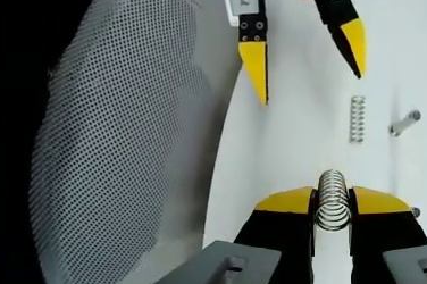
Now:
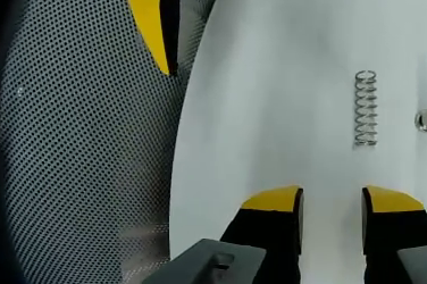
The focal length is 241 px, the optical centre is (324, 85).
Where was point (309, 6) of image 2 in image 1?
[322, 49]
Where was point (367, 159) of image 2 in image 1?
[357, 151]
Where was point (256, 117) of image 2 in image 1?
[285, 121]
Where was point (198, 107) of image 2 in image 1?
[241, 112]
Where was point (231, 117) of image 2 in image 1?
[267, 120]
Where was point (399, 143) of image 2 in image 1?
[377, 143]
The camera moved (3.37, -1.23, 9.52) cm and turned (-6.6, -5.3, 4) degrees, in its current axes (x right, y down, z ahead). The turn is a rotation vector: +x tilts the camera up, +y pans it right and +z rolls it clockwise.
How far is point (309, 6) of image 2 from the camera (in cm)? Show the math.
Match in image 1: (322, 49)
Lens distortion: small
With the camera's turn undone = (322, 49) rotated by (6.6, 5.3, -4) degrees = (341, 19)
Parallax in x = 341 - 309 = 32 px
Pixels from centre = 341 - 324 = 17 px
Depth = (focal length * move right - pixels from centre * move ahead) / parallax = (241 * 3.37 - 17 * 9.52) / 32 = (812.17 - 161.84) / 32 = 650.33 / 32 = 20.3 cm
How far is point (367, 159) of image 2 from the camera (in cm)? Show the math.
Match in image 1: (357, 151)
Lens distortion: small
With the camera's turn undone = (357, 151) rotated by (6.6, 5.3, -4) degrees = (383, 120)
Parallax in y = 120 - 159 = -39 px
Pixels from centre = 120 - 85 = 35 px
Depth = (focal length * move down - pixels from centre * move ahead) / parallax = (241 * (-1.23) - 35 * 9.52) / (-39) = (-296.43 - 333.2) / (-39) = -629.63 / (-39) = 16.1 cm
